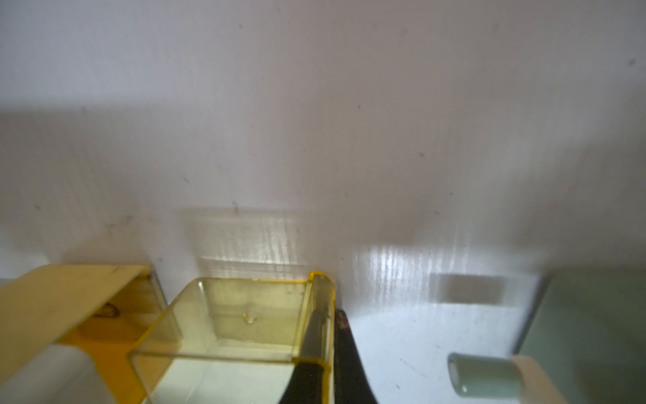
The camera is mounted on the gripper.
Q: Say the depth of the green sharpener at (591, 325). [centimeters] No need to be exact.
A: Roughly 7 centimeters.
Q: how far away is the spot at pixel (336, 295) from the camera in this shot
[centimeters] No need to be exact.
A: Maybe 10 centimeters.
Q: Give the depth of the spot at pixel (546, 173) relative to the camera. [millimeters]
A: Roughly 73 millimeters from the viewpoint.
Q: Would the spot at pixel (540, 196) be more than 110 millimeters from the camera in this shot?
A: No.
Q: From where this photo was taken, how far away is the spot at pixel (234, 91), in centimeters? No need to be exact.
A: 7 centimeters or so.
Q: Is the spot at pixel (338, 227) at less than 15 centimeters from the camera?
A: Yes.
